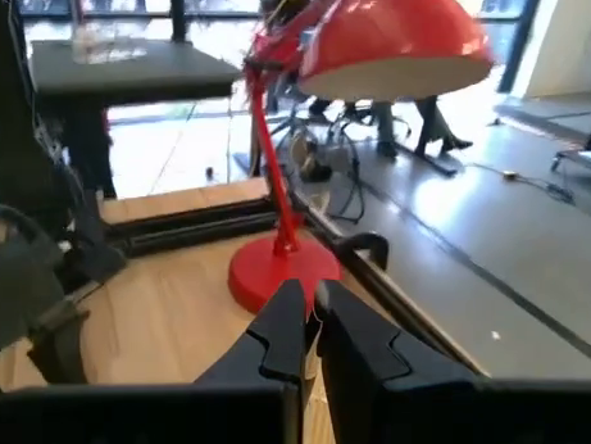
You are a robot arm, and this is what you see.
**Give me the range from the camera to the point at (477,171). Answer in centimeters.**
It's roughly 340.3 cm from the lens.

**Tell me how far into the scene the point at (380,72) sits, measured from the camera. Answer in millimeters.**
About 251 mm from the camera.

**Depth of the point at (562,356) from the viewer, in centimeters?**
It's about 173.8 cm away.

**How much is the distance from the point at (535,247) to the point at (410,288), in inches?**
Straight line: 36.9 in.

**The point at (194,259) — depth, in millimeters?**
It's 583 mm away.

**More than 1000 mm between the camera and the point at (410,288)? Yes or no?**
yes

